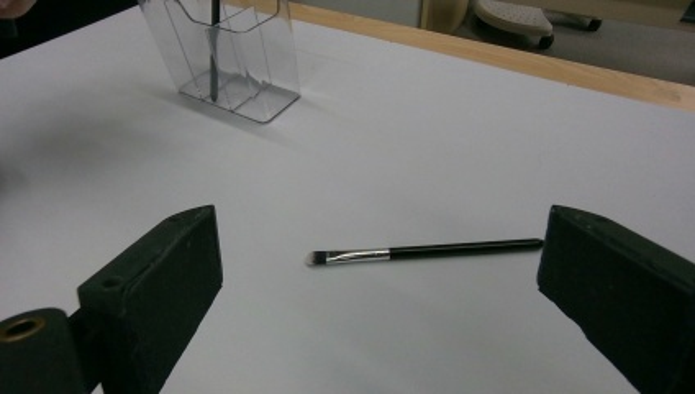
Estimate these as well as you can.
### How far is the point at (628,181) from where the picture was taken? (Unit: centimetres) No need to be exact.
27cm

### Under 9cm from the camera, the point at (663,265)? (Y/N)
Y

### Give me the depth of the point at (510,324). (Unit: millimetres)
198mm

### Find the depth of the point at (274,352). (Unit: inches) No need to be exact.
8in

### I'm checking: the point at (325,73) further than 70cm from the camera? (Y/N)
N

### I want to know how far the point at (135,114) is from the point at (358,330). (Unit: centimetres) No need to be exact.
31cm

